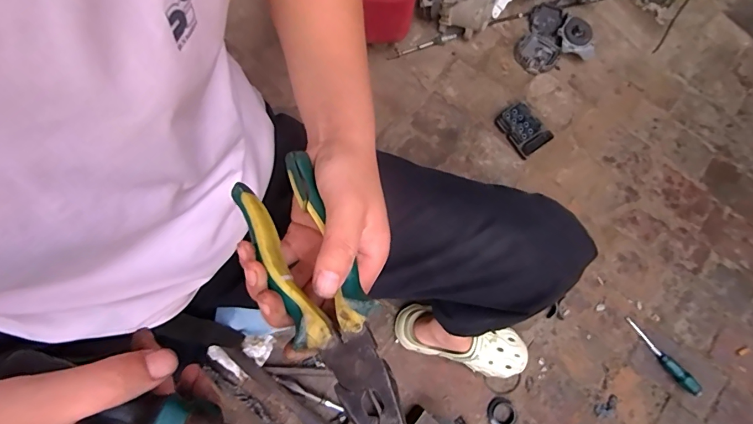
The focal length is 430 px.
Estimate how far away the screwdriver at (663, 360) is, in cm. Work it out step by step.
Edges: (625, 318), (700, 394)
Physical size parallel to the image plane ≈ 22.7 cm
Apparent size = √((700 - 625)² + (394 - 318)²) = 107 px
Depth = focal length × physical size / apparent size = 430 × 22.7 / 107 = 91.2 cm
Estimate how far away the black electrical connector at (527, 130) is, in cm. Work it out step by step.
Edges: (507, 107), (539, 148)
Physical size parallel to the image plane ≈ 12.2 cm
Apparent size = √((539 - 507)² + (148 - 107)²) = 52 px
Depth = focal length × physical size / apparent size = 430 × 12.2 / 52 = 100.9 cm
